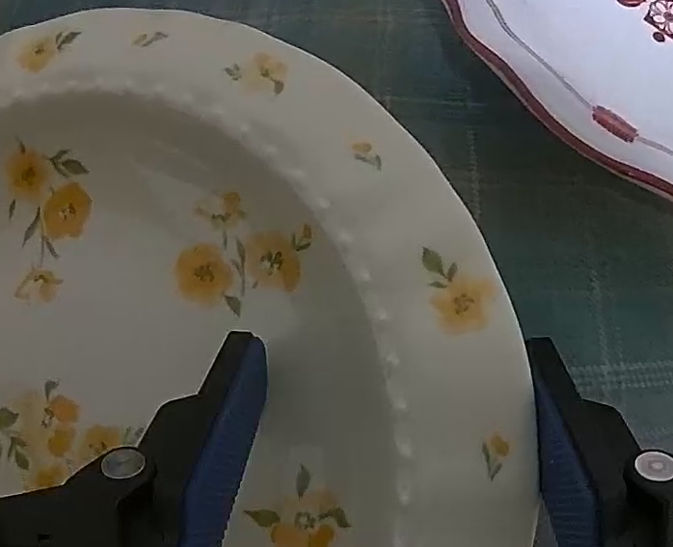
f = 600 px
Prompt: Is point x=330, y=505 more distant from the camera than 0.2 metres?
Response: no

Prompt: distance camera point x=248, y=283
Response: I'd say 0.133 metres.

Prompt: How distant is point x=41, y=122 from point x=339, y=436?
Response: The distance is about 0.104 metres.

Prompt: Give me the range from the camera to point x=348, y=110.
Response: That's 0.122 metres.

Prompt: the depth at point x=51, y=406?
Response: Maybe 0.135 metres.

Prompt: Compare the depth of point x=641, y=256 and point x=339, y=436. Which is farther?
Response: Looks like point x=641, y=256.

